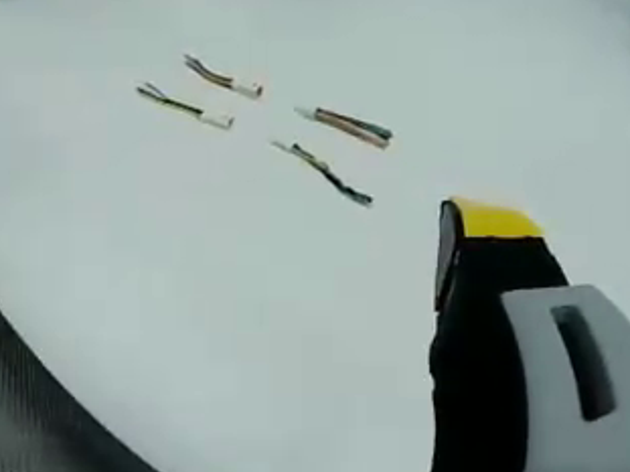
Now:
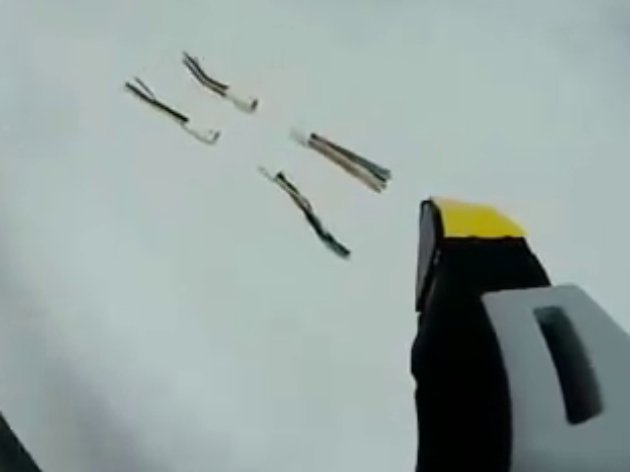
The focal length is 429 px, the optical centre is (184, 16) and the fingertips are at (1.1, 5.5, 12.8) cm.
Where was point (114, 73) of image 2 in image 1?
[122, 82]
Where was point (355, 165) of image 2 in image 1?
[361, 129]
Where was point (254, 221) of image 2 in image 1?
[273, 187]
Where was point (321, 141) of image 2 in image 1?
[327, 114]
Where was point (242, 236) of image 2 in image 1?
[270, 200]
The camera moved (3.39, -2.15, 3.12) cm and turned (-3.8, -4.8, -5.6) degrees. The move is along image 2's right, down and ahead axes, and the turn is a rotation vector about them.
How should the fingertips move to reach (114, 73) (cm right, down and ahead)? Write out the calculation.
Match in image 1: (122, 82)
Lens distortion: small
Corrected for the turn = (122, 82) rotated by (3.8, 4.8, 5.6) degrees = (154, 48)
Disparity in x = 154 - 114 = 40 px
Pixels from centre = 154 - 184 = -30 px
Depth = (focal length · move right - pixels from centre · move ahead) / disparity = (429 · 3.39 - (-30) · 3.12) / 40 = (1454.31 - (-93.6)) / 40 = 1547.91 / 40 = 38.7 cm
Right of the camera ≈ -6.4 cm
Down from the camera ≈ 5.3 cm
Offset = (right, down, depth) - fingertips = (-6.4, 5.3, 38.7) - (1.1, 5.5, 12.8) = (-7.5, -0.2, 25.9) cm
Would the fingertips close on that exact spot? no
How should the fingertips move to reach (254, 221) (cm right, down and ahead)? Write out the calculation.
Match in image 1: (273, 187)
Lens distortion: too large to triangulate
Depth ≈ 24.3 cm
Right of the camera ≈ 4.3 cm
Down from the camera ≈ 12.8 cm
Offset = (right, down, depth) - fingertips = (4.3, 12.8, 24.3) - (1.1, 5.5, 12.8) = (3.2, 7.3, 11.5) cm
Would the fingertips close on that exact spot? no
